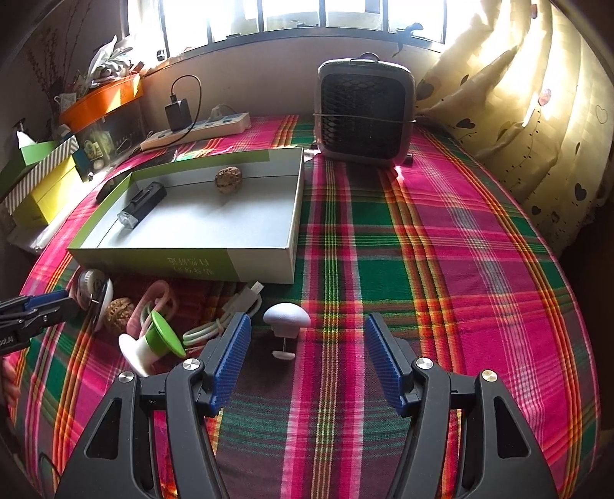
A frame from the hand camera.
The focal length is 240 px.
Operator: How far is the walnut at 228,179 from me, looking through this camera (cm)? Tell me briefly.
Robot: Close to 21.9 centimetres.
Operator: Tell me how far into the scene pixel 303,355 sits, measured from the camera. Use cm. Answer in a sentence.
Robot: It's 12.7 centimetres away.
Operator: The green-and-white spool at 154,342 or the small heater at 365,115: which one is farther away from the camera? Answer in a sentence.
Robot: The small heater is farther.
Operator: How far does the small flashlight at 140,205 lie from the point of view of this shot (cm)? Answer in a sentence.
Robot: I'd estimate 21.5 centimetres.
